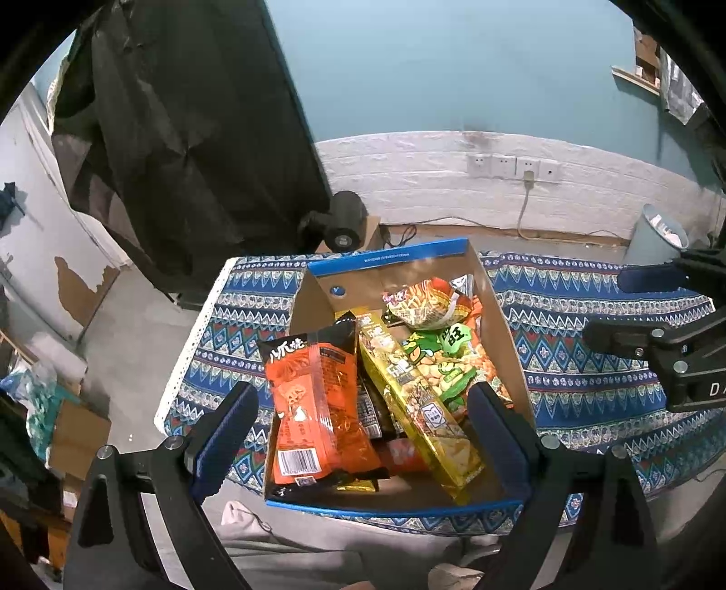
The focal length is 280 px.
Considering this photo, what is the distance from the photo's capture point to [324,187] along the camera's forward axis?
3.029 ft

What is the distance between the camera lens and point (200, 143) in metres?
0.415

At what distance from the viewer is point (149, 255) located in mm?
576

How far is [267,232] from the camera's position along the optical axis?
0.682 meters

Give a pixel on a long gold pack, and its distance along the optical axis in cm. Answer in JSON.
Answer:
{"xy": [418, 404], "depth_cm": 22.7}

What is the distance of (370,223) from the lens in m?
0.991

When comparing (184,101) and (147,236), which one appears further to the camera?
(147,236)

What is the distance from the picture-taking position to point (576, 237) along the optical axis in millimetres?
843

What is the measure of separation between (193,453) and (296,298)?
0.278m

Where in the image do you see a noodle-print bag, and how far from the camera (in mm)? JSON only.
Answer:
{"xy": [427, 304], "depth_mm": 285}

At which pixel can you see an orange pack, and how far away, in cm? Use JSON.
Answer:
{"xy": [313, 400], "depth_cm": 20.1}

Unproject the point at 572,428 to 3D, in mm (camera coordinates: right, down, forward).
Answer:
(263, 152, 248)

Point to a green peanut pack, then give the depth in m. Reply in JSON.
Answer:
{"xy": [440, 363], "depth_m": 0.264}

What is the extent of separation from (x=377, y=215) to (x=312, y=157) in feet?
1.118

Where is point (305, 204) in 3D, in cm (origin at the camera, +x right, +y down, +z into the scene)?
(-17.7, -32.3, 83.0)

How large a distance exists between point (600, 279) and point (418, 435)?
419 mm

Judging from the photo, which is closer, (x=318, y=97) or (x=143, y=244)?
(x=143, y=244)

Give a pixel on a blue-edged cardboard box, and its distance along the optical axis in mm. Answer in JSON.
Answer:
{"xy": [504, 327], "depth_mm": 244}

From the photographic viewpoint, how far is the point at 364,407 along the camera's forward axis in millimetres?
250

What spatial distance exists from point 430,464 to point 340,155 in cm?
92.8

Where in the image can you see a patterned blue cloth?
(590, 318)

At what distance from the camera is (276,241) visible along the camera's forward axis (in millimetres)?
724

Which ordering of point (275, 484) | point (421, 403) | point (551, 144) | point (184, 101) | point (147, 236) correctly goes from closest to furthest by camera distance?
point (275, 484) → point (421, 403) → point (184, 101) → point (147, 236) → point (551, 144)
